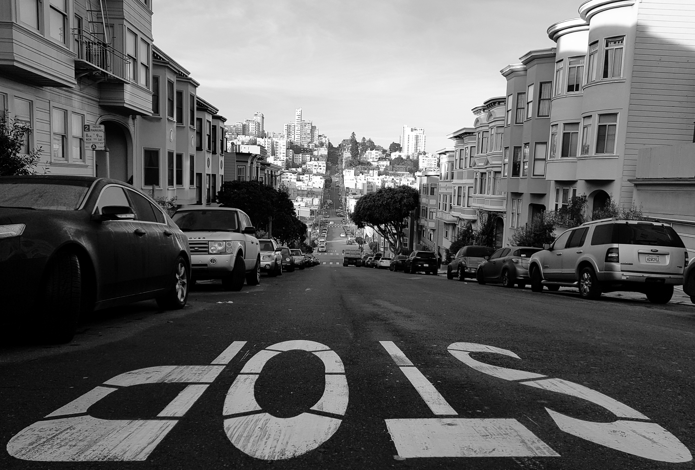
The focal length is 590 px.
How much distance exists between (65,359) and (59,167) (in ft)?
52.4

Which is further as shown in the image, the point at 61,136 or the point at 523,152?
the point at 523,152

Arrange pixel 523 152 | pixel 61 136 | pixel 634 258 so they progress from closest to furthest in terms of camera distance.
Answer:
pixel 634 258, pixel 61 136, pixel 523 152

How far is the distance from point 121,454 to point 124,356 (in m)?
2.49

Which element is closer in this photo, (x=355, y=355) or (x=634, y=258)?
(x=355, y=355)

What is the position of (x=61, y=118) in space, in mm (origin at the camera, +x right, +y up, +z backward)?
(-9568, 3900, -19703)

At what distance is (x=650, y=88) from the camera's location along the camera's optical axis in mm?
23406

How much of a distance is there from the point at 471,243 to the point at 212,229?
3148 centimetres

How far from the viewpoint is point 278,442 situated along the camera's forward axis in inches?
141

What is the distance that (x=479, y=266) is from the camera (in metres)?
23.1

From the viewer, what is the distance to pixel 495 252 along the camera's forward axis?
73.5 feet

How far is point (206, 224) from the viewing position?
13656 millimetres

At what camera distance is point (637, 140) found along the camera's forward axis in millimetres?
23547

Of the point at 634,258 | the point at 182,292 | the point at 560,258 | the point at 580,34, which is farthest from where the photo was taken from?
the point at 580,34

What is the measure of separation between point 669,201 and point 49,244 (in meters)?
20.1

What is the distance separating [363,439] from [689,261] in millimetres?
11558

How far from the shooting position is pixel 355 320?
8359mm

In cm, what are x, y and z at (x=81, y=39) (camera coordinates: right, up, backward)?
(-918, 677, -2039)

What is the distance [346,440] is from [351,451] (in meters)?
0.16

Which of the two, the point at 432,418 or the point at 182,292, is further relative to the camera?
the point at 182,292

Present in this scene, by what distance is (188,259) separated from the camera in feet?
31.3

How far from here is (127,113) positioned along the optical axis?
24875 mm

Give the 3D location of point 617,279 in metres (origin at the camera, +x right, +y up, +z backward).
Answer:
(5.94, -0.97, -12.97)
